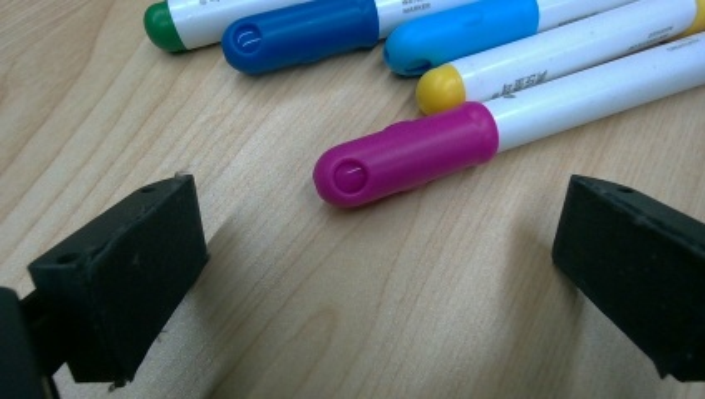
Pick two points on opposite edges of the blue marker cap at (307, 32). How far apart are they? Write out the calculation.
Physical size ≈ 4.6 cm
Edge pixels: (223, 51), (375, 17)
Size in pixels = √((375 - 223)² + (51 - 17)²) = 156 px
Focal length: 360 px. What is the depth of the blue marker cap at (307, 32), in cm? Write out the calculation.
Depth = focal length × physical size / size in pixels = 360 × 4.6 / 156 = 10.6 cm
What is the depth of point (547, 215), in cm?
9.9
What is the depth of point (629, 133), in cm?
11.0
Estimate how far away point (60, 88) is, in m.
0.11
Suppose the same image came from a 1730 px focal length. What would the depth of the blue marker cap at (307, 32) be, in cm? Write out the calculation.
Depth = focal length × physical size / size in pixels = 1730 × 4.6 / 156 = 51.0 cm
